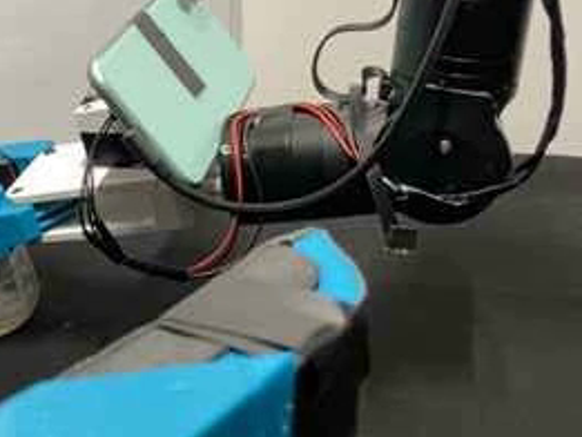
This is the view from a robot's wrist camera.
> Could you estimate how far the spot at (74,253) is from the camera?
64.5 centimeters
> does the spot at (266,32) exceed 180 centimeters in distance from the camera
No
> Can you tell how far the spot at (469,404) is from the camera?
50.2 centimeters
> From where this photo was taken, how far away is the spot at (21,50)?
66.8 centimeters
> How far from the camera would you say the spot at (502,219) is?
73.4 centimeters
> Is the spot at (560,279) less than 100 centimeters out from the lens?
Yes
